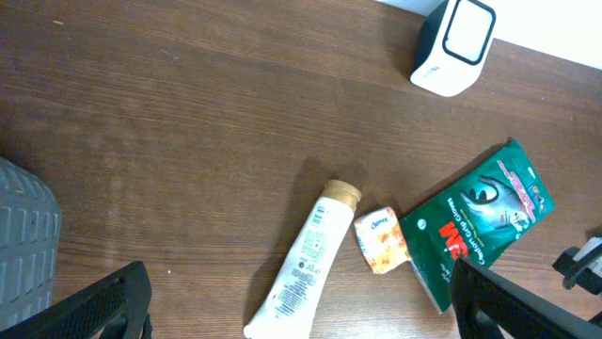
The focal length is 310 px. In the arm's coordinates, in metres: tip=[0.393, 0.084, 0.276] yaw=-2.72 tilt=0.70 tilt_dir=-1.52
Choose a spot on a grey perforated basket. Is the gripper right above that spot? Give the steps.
Grey perforated basket: pixel (30, 212)
Where the gripper would land: (229, 241)
Gap right in the image ≈ -0.153 m
Gap up in the image ≈ 0.025 m
Image right, in the arm's axes = (cos(yaw), sin(yaw)) = (cos(-2.72), sin(-2.72)) = (-0.912, -0.409)
Image up, in the arm's axes = (-sin(yaw), cos(yaw)) = (0.409, -0.912)
Move = gap right × image right + gap up × image up = -0.153 × (-0.912, -0.409) + 0.025 × (0.409, -0.912) = (0.150, 0.040) m
Goal = tip + move = (0.393, 0.084) + (0.150, 0.040) = (0.543, 0.124) m
Length of the move = √(0.150² + 0.040²) = 0.155 m
Lined up (within 0.02 m)? 0.155 ≥ 0.02, so no
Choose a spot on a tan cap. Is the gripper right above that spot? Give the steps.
Tan cap: pixel (340, 191)
Where the gripper would land: (229, 241)
Gap right in the image ≈ 0.125 m
Gap up in the image ≈ 0.061 m
Image right, in the arm's axes = (cos(yaw), sin(yaw)) = (cos(-2.72), sin(-2.72)) = (-0.912, -0.409)
Image up, in the arm's axes = (-sin(yaw), cos(yaw)) = (0.409, -0.912)
Move = gap right × image right + gap up × image up = 0.125 × (-0.912, -0.409) + 0.061 × (0.409, -0.912) = (-0.089, -0.107) m
Goal = tip + move = (0.393, 0.084) + (-0.089, -0.107) = (0.304, -0.023) m
Length of the move = √((-0.089)² + (-0.107)²) = 0.139 m
Lined up (within 0.02 m)? 0.139 ≥ 0.02, so no
